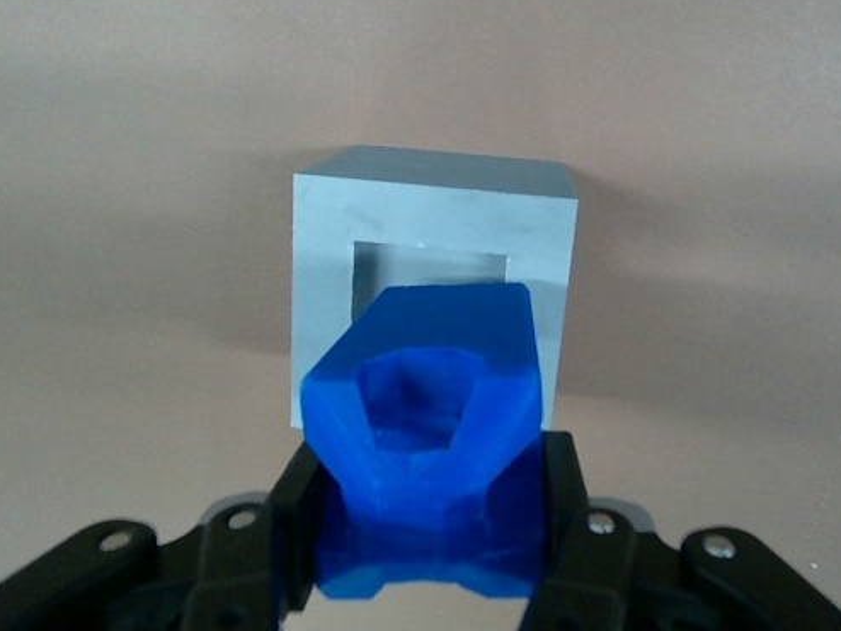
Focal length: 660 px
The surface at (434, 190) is 8 centimeters above the tabletop.
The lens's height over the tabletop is 28 centimeters.
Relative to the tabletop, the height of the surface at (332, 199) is 8 centimeters.
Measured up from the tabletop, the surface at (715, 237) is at 0 centimeters.
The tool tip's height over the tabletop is 14 centimeters.
